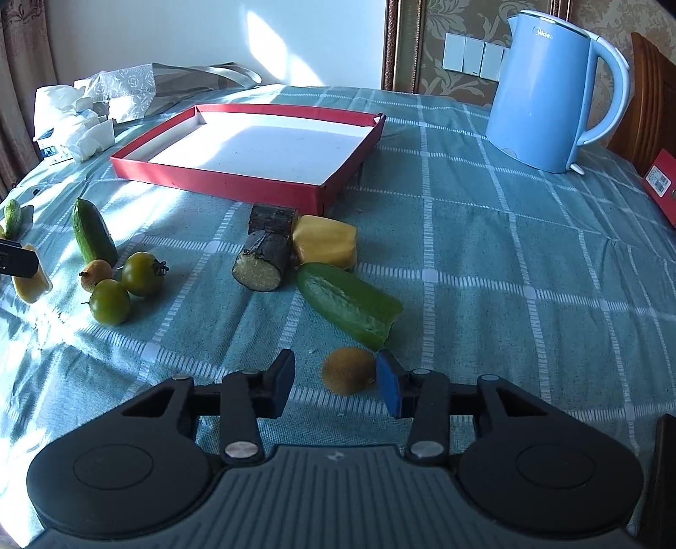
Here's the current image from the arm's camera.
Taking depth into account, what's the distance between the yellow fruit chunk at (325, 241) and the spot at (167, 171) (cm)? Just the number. 20.1
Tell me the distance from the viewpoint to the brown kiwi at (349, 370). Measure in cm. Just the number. 16.3
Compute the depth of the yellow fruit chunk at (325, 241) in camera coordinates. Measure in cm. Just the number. 22.6
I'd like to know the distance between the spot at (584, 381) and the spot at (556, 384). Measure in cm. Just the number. 3.0
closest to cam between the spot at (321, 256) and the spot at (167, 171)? spot at (321, 256)
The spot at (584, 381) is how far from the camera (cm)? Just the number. 16.9
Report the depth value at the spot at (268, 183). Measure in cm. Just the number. 25.6
